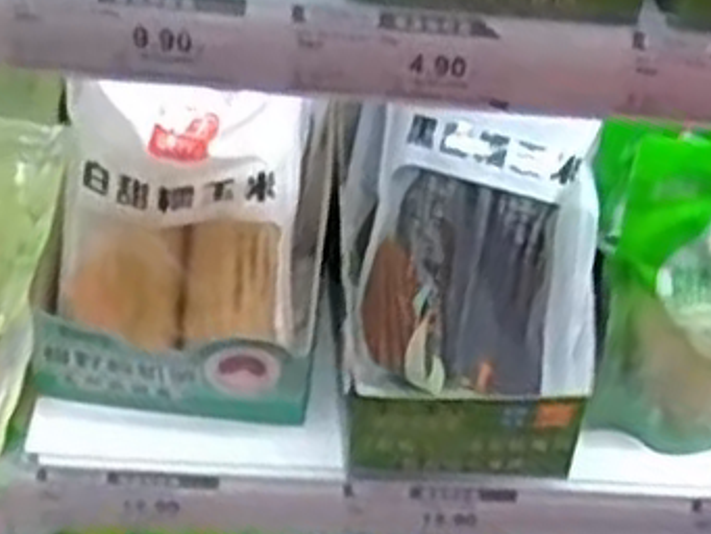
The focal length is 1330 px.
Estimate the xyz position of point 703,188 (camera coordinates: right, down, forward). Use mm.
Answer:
(192, -43, 726)

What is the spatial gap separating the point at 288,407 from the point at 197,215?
144 millimetres

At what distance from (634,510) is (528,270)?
15.5 cm

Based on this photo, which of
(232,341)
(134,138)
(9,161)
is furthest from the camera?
(9,161)

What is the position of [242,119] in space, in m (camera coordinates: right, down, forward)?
(-0.058, -0.076, 0.683)

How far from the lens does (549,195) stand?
765 millimetres

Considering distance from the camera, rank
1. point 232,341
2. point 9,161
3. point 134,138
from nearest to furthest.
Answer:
point 134,138
point 232,341
point 9,161

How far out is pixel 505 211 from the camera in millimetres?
778

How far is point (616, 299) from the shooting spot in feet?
2.509

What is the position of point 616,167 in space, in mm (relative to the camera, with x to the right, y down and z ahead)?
(152, -58, 770)

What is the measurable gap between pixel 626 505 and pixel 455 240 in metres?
0.185

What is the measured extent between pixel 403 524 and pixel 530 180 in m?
0.213

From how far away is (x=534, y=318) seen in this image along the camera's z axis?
78.6 centimetres

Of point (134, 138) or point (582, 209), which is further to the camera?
point (582, 209)

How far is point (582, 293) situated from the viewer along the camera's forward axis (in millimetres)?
778

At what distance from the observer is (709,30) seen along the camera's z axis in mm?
584

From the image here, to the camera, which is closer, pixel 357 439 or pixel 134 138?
pixel 134 138

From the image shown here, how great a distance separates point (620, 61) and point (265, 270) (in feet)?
0.820

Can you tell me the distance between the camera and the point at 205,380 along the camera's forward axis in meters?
0.766

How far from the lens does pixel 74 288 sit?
748 millimetres

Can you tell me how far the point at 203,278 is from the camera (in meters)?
0.748

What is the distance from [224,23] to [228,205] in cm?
16.0

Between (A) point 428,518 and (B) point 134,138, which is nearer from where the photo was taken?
(B) point 134,138
